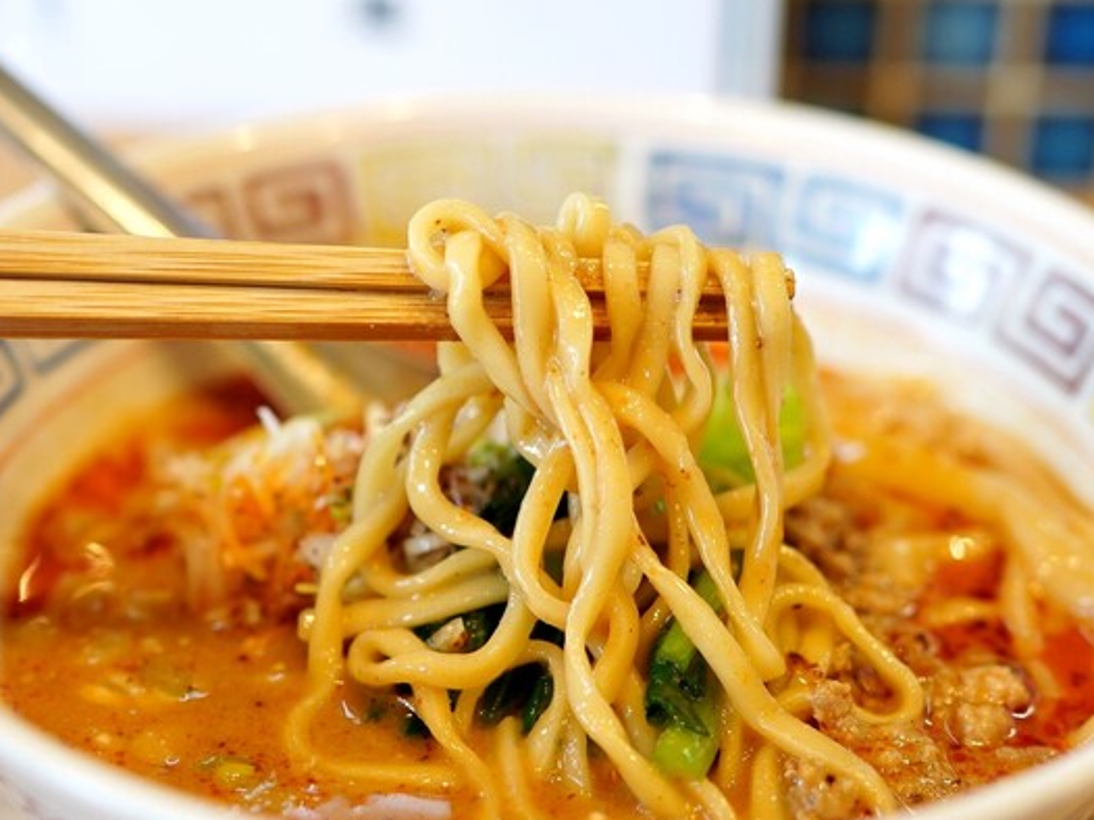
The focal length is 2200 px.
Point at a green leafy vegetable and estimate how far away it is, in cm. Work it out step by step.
Position in the image: (683, 698)
Endpoints: (681, 777), (701, 571)
Size in pixels = √((701 − 681)² + (777 − 571)²) = 207 px
True size ≈ 2.7 cm
Distance from the camera = focal length × true size / size in pixels = 2200 × 2.7 / 207 = 28.7 cm
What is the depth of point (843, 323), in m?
0.38
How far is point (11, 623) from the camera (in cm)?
31.5
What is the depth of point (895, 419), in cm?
36.7
